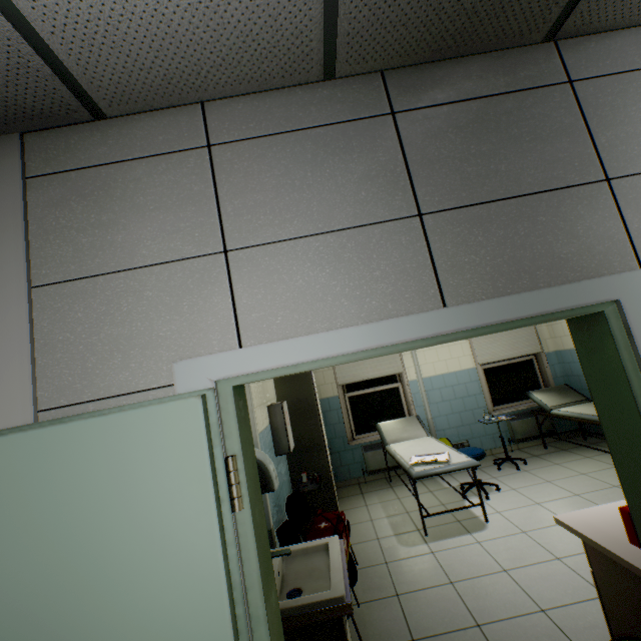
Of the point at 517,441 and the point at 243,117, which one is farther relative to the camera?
the point at 517,441

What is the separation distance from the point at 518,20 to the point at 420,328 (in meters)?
1.34

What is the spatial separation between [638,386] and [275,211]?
5.09 ft

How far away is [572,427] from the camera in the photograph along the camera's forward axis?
598cm

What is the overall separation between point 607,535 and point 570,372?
17.3 feet

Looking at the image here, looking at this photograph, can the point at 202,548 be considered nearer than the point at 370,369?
Yes

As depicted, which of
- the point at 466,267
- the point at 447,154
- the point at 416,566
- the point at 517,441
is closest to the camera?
the point at 466,267

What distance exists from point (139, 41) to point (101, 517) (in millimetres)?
1602

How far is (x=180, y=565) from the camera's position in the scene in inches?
39.6

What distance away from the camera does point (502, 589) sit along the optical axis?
2688 millimetres

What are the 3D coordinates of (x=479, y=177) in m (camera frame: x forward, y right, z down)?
(1.36, 0.67, -0.60)

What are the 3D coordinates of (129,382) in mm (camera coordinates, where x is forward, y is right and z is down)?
(1217, -724, 234)

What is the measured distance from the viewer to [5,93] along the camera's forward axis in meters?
1.20

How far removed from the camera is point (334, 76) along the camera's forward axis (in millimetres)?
1421

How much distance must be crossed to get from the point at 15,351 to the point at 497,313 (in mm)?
1837

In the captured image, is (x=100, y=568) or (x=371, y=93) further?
(x=371, y=93)

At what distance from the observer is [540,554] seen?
3.02 metres

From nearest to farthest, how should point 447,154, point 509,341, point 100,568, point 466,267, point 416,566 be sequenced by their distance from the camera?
point 100,568
point 466,267
point 447,154
point 416,566
point 509,341

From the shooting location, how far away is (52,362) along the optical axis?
1.23 meters

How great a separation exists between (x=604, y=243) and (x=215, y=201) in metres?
1.61

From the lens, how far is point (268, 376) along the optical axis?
1.21m

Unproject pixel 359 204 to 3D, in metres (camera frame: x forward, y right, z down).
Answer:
(1.34, 0.16, -0.48)

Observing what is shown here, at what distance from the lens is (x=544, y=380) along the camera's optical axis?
621cm
